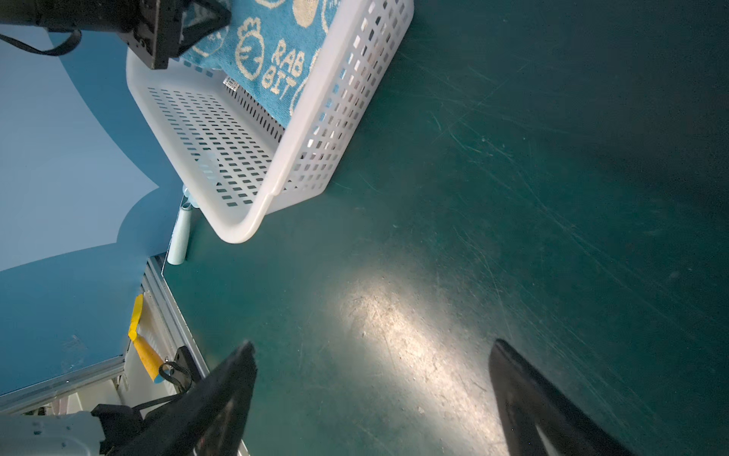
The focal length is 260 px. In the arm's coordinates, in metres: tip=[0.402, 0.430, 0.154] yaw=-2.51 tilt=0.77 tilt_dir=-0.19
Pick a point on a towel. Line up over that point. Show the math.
Towel: pixel (267, 48)
Where the gripper would land: (454, 288)
Error right in the picture ~ -0.178 m
Error up in the picture ~ 0.227 m
Picture right, in the arm's axes = (cos(yaw), sin(yaw)) = (cos(-2.51), sin(-2.51)) = (-0.807, -0.590)
Picture up, in the arm's axes = (-sin(yaw), cos(yaw)) = (0.590, -0.807)
Move = error right * picture right + error up * picture up = -0.178 * (-0.807, -0.590) + 0.227 * (0.590, -0.807) = (0.278, -0.078) m
Goal = tip + move = (0.402, 0.430) + (0.278, -0.078) = (0.680, 0.352) m
Distance to move = sqrt(0.278**2 + (-0.078)**2) = 0.289 m
Already lined up (within 0.02 m)? 0.289 >= 0.02, so no
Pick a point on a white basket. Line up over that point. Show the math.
White basket: pixel (254, 168)
Where the gripper would land: (454, 288)
Error right in the picture ~ -0.192 m
Error up in the picture ~ 0.106 m
Picture right, in the arm's axes = (cos(yaw), sin(yaw)) = (cos(-2.51), sin(-2.51)) = (-0.807, -0.590)
Picture up, in the arm's axes = (-sin(yaw), cos(yaw)) = (0.590, -0.807)
Move = error right * picture right + error up * picture up = -0.192 * (-0.807, -0.590) + 0.106 * (0.590, -0.807) = (0.217, 0.028) m
Goal = tip + move = (0.402, 0.430) + (0.217, 0.028) = (0.619, 0.458) m
Distance to move = sqrt(0.217**2 + 0.028**2) = 0.219 m
Already lined up (within 0.02 m)? 0.219 >= 0.02, so no
